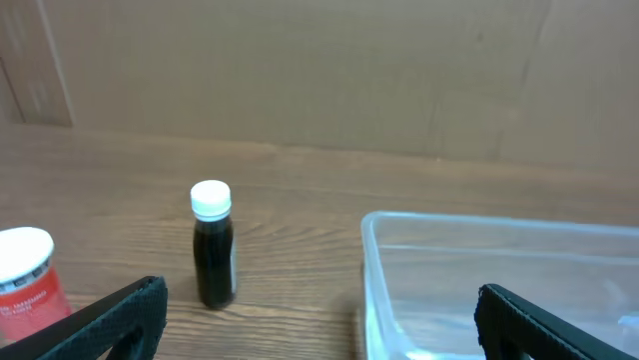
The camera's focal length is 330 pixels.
[request] In this picture, the white cap near (20, 250) is left of the gripper or right?
[reply] Left.
[request] The white cap near (20, 250): how far in front of the fingers, along the direction the hand points in m?
[reply] ~0.049m.
